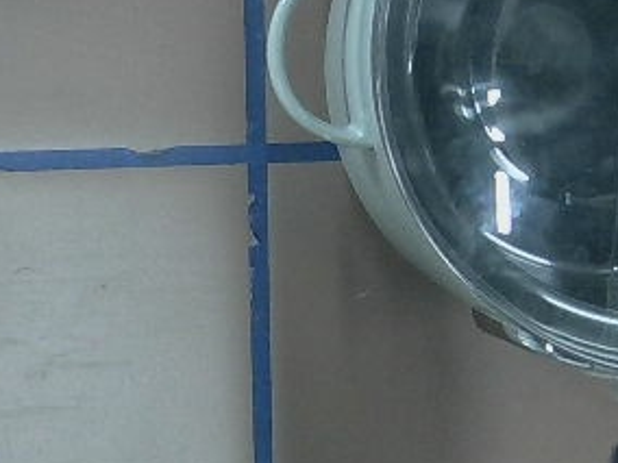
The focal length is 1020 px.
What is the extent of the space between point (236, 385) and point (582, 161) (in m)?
0.201

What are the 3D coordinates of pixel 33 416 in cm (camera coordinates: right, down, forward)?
(-14.2, 9.5, 51.4)

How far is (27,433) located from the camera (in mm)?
516

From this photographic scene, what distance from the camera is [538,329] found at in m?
0.386

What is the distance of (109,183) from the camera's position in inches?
19.69

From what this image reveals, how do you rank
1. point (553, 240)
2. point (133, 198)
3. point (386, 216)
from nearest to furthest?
point (386, 216)
point (553, 240)
point (133, 198)

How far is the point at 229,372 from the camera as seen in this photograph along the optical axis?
0.520m

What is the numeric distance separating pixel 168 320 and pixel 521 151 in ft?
0.625

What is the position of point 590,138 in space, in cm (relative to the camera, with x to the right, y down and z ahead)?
(12.6, -4.2, 46.8)

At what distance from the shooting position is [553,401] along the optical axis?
53.7 centimetres

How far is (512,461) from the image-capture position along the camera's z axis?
21.25 inches

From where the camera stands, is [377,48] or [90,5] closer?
[377,48]

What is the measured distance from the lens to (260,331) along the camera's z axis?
51.8 cm

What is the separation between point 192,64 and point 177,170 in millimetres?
53

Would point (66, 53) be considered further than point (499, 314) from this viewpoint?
Yes

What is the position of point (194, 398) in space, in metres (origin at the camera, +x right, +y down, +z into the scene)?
(-0.059, 0.086, 0.520)

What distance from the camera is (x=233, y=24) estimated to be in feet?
1.621

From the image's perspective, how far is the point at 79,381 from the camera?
0.514 metres

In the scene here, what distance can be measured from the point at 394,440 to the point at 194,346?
11.5cm

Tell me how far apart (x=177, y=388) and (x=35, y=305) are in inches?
3.29

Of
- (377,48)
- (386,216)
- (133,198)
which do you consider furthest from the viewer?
(133,198)

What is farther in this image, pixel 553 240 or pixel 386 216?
pixel 553 240

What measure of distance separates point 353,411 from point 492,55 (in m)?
0.192
